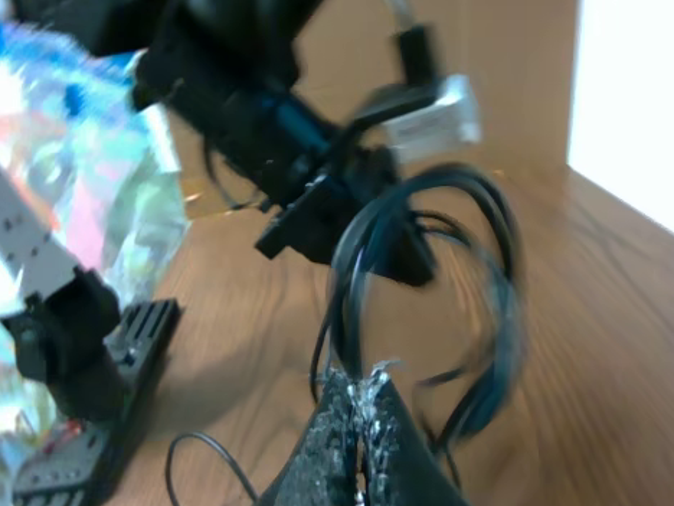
**Question:** What distance is the point at 294,121 from the camera at? In metres, please. Round it. Tell me briefly.
**Answer:** Roughly 0.24 metres from the viewpoint.

**Question:** If I drew a straight line from the point at 627,199 to the point at 607,297, how long would it be? In metres, please. Round it. Tell me briefly.
**Answer:** Somewhere around 0.31 metres.

**Question:** nearer the camera? the point at 607,297 or the point at 563,487
Tell me briefly.
**Answer:** The point at 563,487 is closer.

**Question:** what is distance of the point at 159,41 to the camera
In metres, please. Round it. Tell me briefly.
**Answer:** The point at 159,41 sits about 0.23 metres away.

**Question:** For the point at 88,149 and the point at 627,199, which is farther from the camera? Tell me briefly.
**Answer:** I think the point at 88,149.

**Question:** How far is the point at 496,428 from me, looking through this camera? In metres, please. Round it. Tell me briefly.
**Answer:** I'd estimate 0.42 metres.

**Question:** what's the real distance the point at 496,428 to the point at 159,41
In metres, please. Round it. Tell me briefly.
**Answer:** ~0.40 metres

**Question:** Between the point at 563,487 and the point at 88,149, what's the distance? In metres, please. Round it. Tell me briefly.
**Answer:** My estimate is 0.97 metres.

